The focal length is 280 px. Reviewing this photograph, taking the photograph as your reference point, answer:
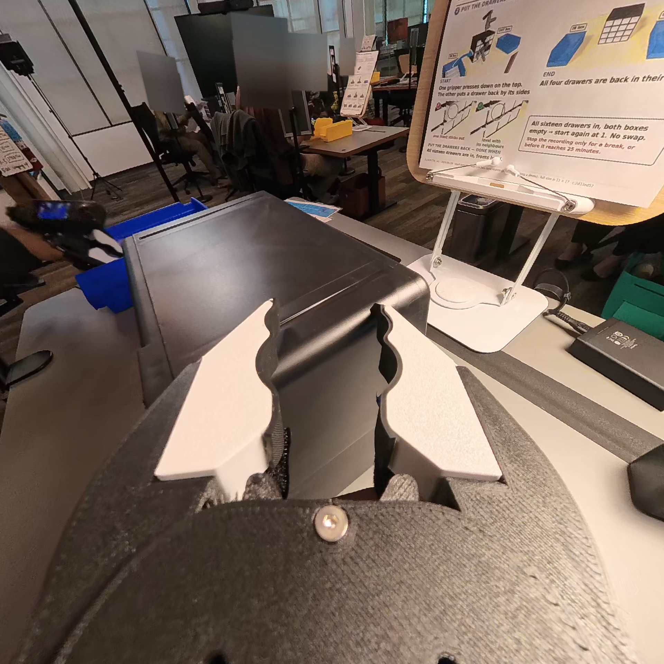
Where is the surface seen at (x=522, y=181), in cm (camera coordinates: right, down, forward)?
(23.2, -18.4, 34.0)

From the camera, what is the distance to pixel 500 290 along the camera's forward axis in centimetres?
45.2

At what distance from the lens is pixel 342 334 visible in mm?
145

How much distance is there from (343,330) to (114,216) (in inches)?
203.73

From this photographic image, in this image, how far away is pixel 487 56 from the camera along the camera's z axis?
1.068 ft

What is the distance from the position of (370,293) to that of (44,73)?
25.237 feet

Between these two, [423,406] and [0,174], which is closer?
[423,406]

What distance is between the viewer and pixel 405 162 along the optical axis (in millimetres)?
3701

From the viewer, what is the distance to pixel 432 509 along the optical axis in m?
0.05

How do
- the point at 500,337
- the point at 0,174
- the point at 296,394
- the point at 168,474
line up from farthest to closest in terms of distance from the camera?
the point at 0,174
the point at 500,337
the point at 296,394
the point at 168,474

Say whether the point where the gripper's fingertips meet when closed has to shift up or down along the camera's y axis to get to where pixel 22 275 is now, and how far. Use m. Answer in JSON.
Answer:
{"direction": "up", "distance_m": 0.092}

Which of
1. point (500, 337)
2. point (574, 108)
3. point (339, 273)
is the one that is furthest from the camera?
point (500, 337)

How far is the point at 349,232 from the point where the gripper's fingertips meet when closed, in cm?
57.6

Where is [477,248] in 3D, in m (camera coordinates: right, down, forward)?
(0.977, -0.565, 1.877)

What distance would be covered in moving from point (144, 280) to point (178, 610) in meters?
0.22

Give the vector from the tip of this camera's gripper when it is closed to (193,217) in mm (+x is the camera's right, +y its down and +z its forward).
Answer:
(-142, -104, 135)

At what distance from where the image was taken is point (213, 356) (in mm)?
95

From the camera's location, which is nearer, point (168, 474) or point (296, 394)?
point (168, 474)

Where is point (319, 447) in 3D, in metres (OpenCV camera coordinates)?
(-0.008, 0.079, 0.191)

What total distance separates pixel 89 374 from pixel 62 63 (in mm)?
7366

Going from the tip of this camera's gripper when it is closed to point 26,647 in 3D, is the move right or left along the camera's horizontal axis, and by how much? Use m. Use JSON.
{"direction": "left", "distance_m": 0.042}

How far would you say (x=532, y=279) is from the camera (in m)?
1.74

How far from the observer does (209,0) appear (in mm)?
4874

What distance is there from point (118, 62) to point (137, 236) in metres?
7.60

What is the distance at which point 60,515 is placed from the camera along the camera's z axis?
0.31 metres

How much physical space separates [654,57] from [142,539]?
44.5cm

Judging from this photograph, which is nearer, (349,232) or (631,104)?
(631,104)
